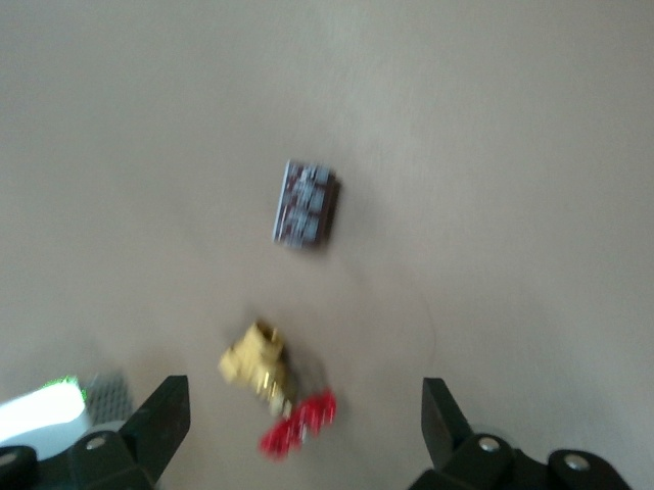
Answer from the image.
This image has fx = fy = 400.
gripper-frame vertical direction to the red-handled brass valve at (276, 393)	down
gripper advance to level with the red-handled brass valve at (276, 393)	6.4 centimeters
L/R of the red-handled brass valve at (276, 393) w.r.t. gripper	left
